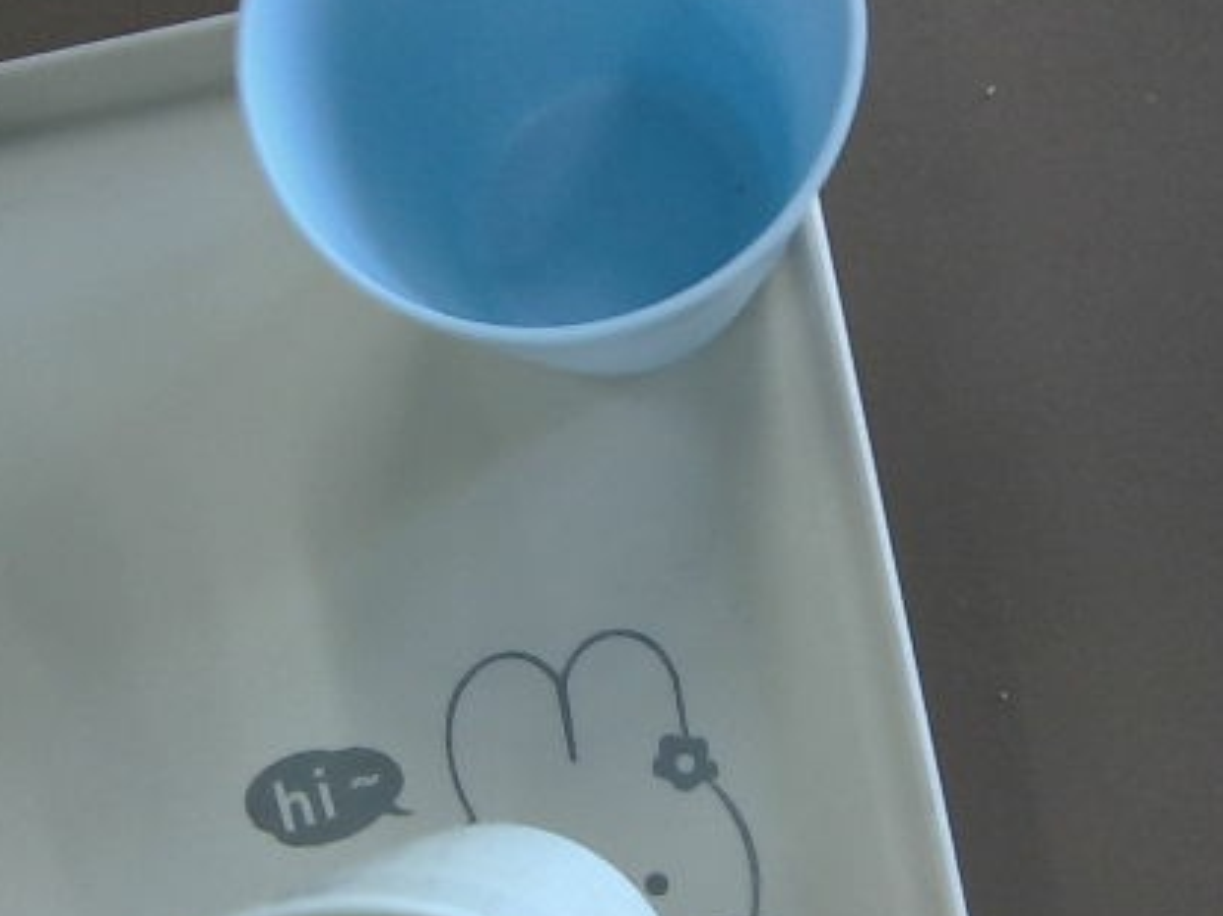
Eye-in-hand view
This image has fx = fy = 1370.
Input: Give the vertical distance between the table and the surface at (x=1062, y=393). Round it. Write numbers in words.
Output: Zero inches
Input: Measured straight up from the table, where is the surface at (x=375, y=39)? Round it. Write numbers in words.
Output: Two inches
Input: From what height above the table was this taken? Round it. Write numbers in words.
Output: Ten inches
